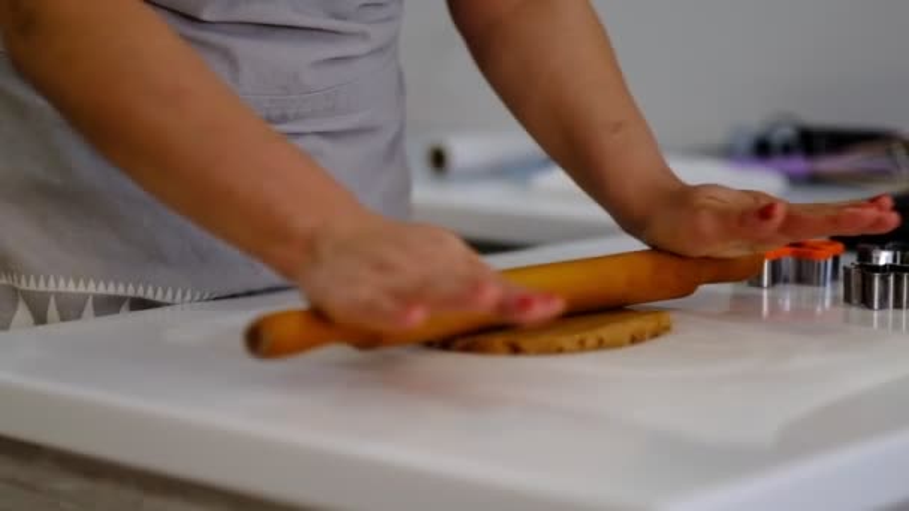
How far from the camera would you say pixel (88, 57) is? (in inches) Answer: 61.6
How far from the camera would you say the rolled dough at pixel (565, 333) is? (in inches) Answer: 64.2
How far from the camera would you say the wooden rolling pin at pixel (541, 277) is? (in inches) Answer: 65.7
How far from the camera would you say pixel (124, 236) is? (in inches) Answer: 74.0
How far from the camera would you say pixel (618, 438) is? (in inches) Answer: 54.9
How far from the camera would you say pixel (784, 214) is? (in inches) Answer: 67.5
